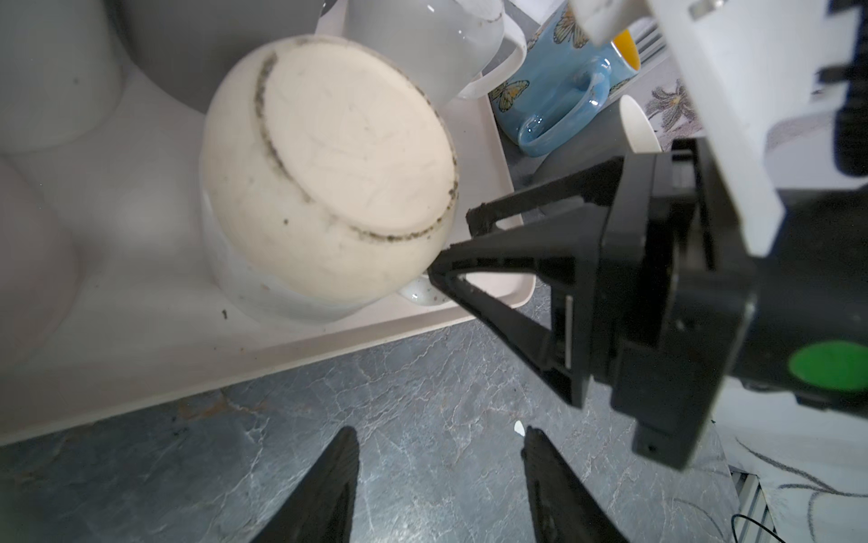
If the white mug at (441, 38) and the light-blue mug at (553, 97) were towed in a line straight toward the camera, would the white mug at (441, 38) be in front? yes
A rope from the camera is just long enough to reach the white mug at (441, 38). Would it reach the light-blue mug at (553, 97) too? no
